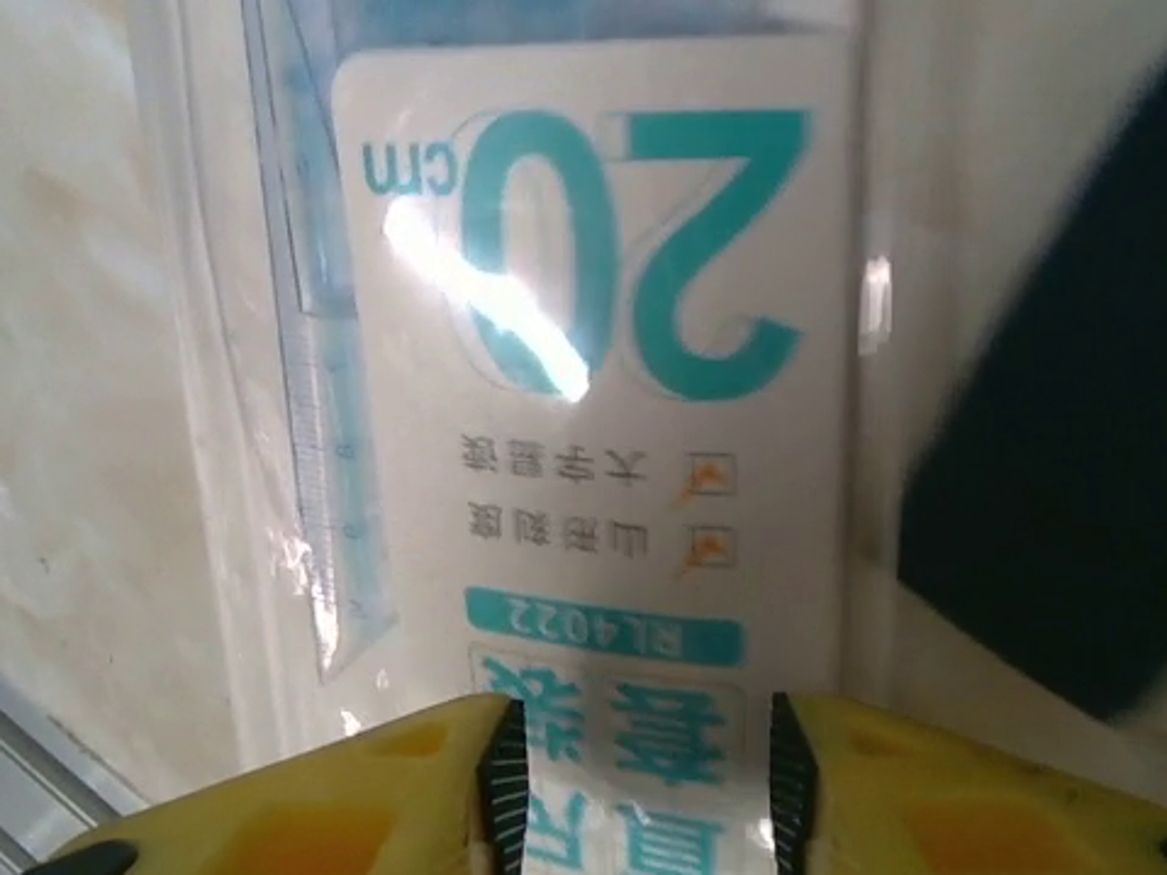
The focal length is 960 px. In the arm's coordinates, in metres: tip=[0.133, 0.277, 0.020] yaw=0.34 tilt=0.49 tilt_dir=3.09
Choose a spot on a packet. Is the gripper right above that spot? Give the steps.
Packet: pixel (595, 493)
Going straight down, the gripper lands at: (675, 709)
Error right in the image ≈ -0.008 m
Error up in the image ≈ 0.023 m
Image right, in the arm's axes = (cos(yaw), sin(yaw)) = (cos(0.34), sin(0.34)) = (0.943, 0.333)
Image up, in the arm's axes = (-sin(yaw), cos(yaw)) = (-0.333, 0.943)
Move = error right × image right + error up × image up = -0.008 × (0.943, 0.333) + 0.023 × (-0.333, 0.943) = (-0.015, 0.019) m
Target = tip + move = (0.133, 0.277) + (-0.015, 0.019) = (0.118, 0.296) m
Distance to move = √((-0.015)² + 0.019²) = 0.024 m
Lined up (within 0.02 m)? 0.024 ≥ 0.02, so no
